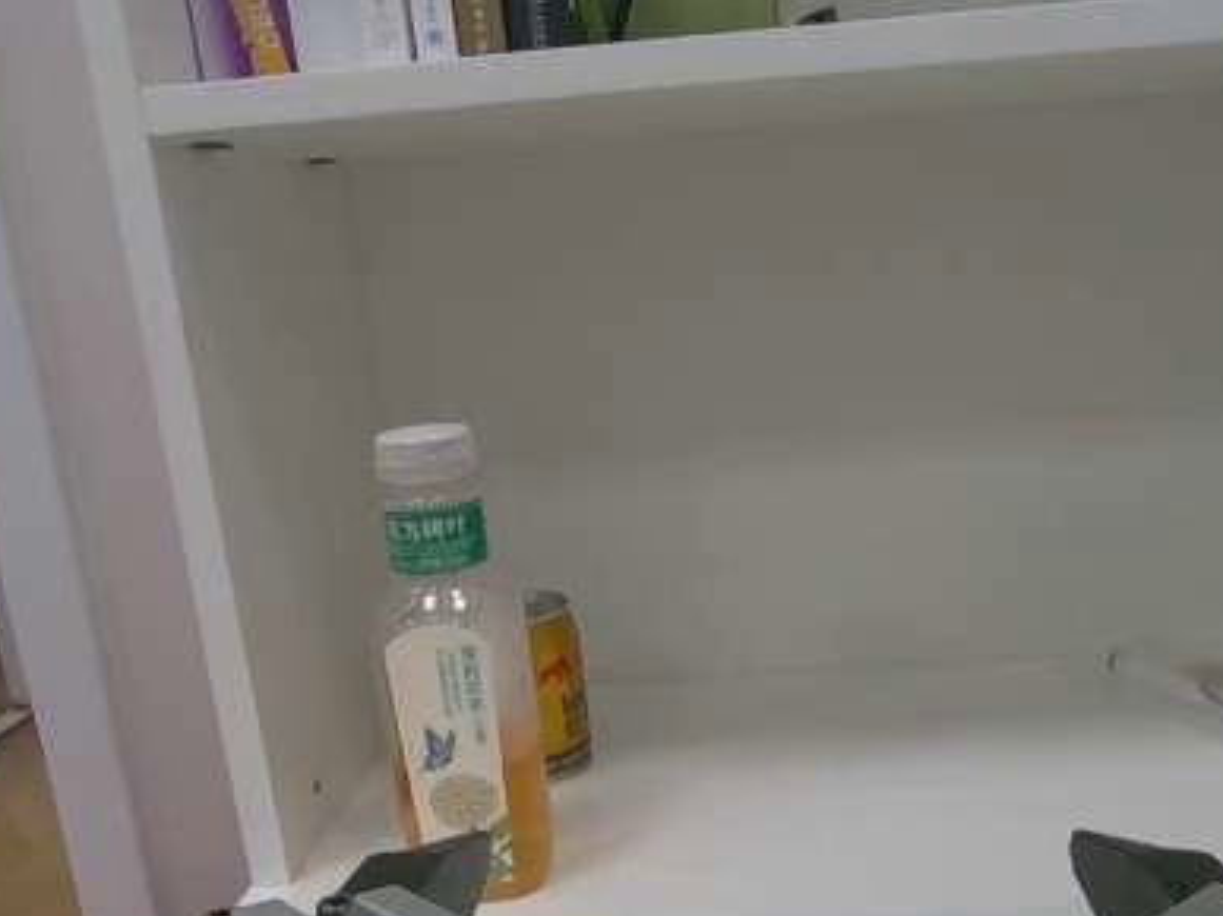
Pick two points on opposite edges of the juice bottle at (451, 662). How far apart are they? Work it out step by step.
Actual size ≈ 5.9 cm
Edges: (382, 672), (526, 653)
Size in the image = √((526 − 382)² + (672 − 653)²) = 145 px
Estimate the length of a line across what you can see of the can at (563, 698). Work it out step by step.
Actual size ≈ 9.3 cm
Edges: (548, 592), (573, 767)
Size in the image = √((573 − 548)² + (767 − 592)²) = 177 px
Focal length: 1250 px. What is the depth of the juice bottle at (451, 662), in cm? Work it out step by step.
Distance = focal length × actual size / size in the image = 1250 × 5.9 / 145 = 50.9 cm
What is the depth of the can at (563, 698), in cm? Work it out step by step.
Distance = focal length × actual size / size in the image = 1250 × 9.3 / 177 = 65.7 cm
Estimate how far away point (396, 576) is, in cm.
51.5
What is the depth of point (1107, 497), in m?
0.749
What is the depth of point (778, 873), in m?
0.546
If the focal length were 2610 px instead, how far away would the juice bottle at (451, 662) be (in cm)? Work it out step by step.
Distance = focal length × actual size / size in the image = 2610 × 5.9 / 145 = 106.2 cm
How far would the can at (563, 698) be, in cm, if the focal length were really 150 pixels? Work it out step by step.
Distance = focal length × actual size / size in the image = 150 × 9.3 / 177 = 7.9 cm
